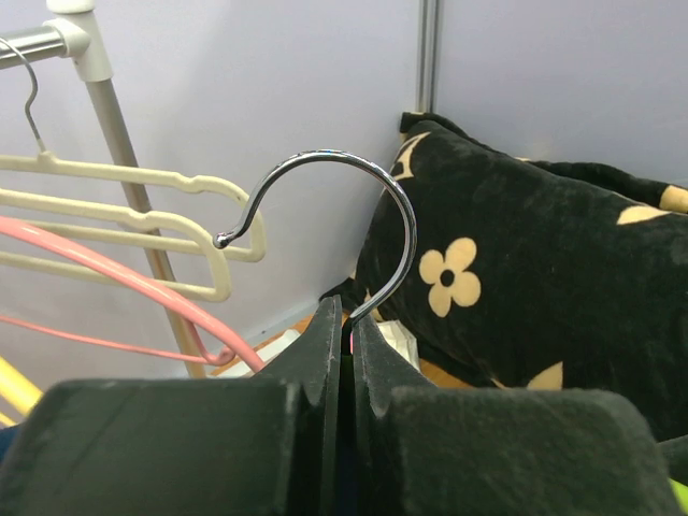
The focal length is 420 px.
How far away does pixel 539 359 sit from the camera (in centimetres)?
51.4

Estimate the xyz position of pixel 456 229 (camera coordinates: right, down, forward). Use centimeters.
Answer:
(15.0, -4.6, 59.6)

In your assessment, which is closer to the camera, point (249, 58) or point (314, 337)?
point (314, 337)

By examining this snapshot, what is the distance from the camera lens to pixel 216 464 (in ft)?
0.099

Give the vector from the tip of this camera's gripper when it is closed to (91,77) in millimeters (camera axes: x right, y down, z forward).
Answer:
(-209, -167, 187)

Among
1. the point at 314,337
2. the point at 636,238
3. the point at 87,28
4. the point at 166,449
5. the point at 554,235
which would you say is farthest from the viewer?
the point at 554,235

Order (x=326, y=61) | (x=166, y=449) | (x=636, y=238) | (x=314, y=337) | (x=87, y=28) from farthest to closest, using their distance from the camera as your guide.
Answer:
(x=326, y=61)
(x=636, y=238)
(x=87, y=28)
(x=314, y=337)
(x=166, y=449)

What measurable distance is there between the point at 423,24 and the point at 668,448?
2.456 feet

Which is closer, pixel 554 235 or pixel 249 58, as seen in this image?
pixel 554 235

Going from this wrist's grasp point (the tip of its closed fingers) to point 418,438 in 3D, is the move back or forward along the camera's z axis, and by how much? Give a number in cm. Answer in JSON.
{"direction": "back", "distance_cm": 11.7}

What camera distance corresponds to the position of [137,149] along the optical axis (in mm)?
541

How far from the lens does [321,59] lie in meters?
0.651

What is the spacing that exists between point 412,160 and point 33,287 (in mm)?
575

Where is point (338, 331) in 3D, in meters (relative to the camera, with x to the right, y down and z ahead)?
(-0.003, 0.019, 0.113)

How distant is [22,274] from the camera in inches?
20.36

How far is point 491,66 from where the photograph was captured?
27.38 inches

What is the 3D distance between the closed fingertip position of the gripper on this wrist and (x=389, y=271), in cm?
55.0

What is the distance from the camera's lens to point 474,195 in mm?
599

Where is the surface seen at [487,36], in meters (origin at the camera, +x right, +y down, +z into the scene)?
(0.223, -0.369, 0.679)

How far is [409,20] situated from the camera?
72.1 centimetres

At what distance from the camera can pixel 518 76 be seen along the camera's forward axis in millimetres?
670

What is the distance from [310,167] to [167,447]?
0.723 meters

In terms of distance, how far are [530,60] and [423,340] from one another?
0.475 m

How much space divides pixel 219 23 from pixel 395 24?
0.311 metres

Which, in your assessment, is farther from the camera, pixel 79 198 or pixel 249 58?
pixel 249 58

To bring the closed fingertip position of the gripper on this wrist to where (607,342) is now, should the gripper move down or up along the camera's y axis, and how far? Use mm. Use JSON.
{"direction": "down", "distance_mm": 70}

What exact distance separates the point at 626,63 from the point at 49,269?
697mm
